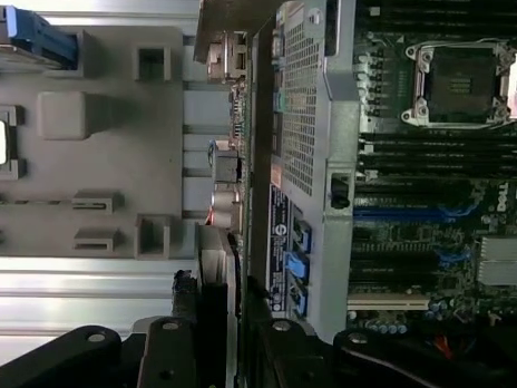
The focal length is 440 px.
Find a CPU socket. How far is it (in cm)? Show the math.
Location: (459, 76)
Endpoints: (415, 82), (507, 85)
Size in pixels = √((507 - 415)² + (85 - 82)²) = 92 px
Actual size ≈ 8.1 cm
Depth = focal length · actual size / size in pixels = 440 · 8.1 / 92 = 38.7 cm
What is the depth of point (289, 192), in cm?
32.8
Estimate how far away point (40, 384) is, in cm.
8.3
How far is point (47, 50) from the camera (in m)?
0.290
